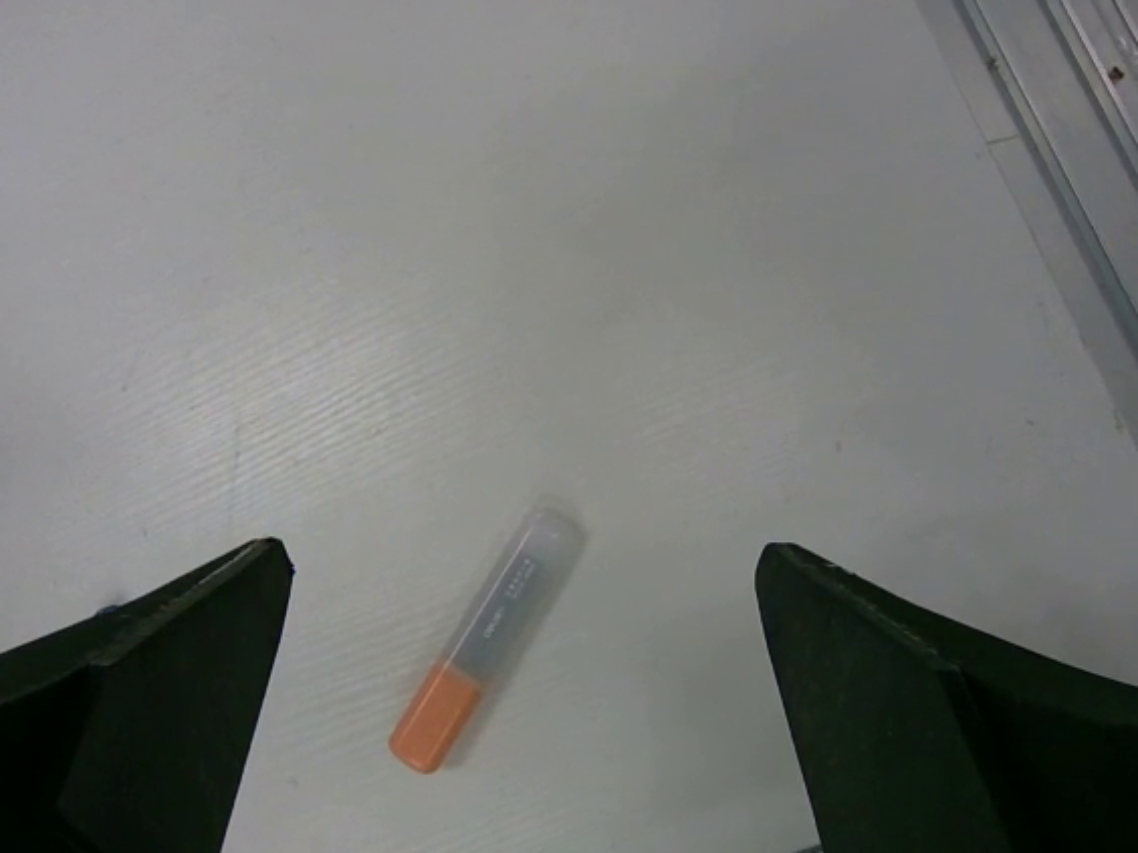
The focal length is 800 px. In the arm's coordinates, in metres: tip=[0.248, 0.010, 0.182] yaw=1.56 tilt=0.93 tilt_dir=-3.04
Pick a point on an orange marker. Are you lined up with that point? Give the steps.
Orange marker: pixel (527, 581)
Spot straight below the gripper: (592, 529)
Offset right in the picture ≈ -0.028 m
Offset up in the picture ≈ -0.021 m
Picture right, in the arm's axes = (cos(yaw), sin(yaw)) = (cos(1.56), sin(1.56)) = (0.011, 1.000)
Picture up, in the arm's axes = (-sin(yaw), cos(yaw)) = (-1.000, 0.011)
Move = offset right × picture right + offset up × picture up = -0.028 × (0.011, 1.000) + (-0.021) × (-1.000, 0.011) = (0.021, -0.028) m
Target = tip + move = (0.248, 0.010) + (0.021, -0.028) = (0.269, -0.018) m
Distance to move = √(0.021² + (-0.028)²) = 0.035 m
Lined up (within 0.02 m)? 0.035 ≥ 0.02, so no
